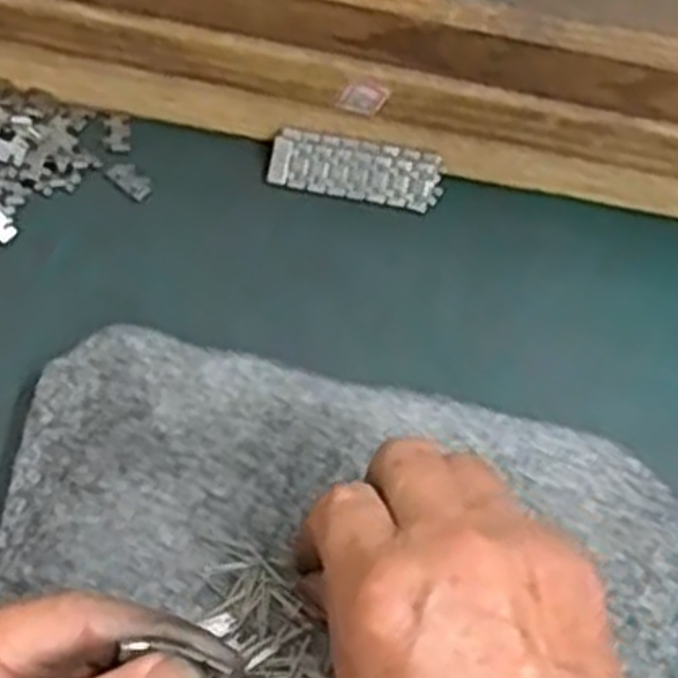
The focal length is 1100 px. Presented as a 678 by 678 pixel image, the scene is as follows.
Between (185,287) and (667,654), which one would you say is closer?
(667,654)

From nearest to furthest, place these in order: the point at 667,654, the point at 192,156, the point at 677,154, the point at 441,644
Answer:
the point at 441,644 → the point at 667,654 → the point at 677,154 → the point at 192,156

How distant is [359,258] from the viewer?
1.363 ft

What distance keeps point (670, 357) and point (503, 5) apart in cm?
13.8

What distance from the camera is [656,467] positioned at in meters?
0.381

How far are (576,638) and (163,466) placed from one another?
0.147 m

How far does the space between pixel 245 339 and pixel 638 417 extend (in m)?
0.143

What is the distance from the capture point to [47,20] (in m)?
0.401

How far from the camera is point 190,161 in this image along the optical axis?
432 millimetres

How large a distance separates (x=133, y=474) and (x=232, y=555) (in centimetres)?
4.3

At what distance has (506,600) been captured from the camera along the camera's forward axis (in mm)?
273

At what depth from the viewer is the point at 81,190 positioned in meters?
0.419

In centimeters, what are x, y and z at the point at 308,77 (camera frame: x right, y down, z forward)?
(-1.1, -9.3, 39.9)

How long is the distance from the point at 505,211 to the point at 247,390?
128 mm

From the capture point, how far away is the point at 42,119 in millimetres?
425

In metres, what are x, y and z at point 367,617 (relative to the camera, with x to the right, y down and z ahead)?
(0.007, 0.068, 0.265)

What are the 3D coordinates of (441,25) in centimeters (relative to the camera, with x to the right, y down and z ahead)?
(3.3, -10.1, 36.6)

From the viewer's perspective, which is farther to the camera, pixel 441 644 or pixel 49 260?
pixel 49 260

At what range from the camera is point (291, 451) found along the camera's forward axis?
0.365m

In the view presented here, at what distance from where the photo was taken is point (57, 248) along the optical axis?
1.335ft

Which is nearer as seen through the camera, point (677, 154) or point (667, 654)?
point (667, 654)

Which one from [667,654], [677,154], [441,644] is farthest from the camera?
[677,154]

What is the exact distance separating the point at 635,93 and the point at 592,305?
0.078 m
